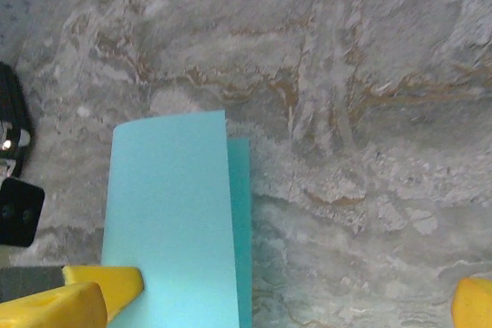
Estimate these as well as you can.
Prompt: How far does the hand have to reach forward to get level with the light cyan-blue paper at (171, 217) in centimeters? Answer in JSON.
Response: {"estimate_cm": 10.6}

Prompt: Sighting down the gripper, is the light cyan-blue paper at (171, 217) within 3 cm of that line? Answer in JSON.
Response: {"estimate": false}

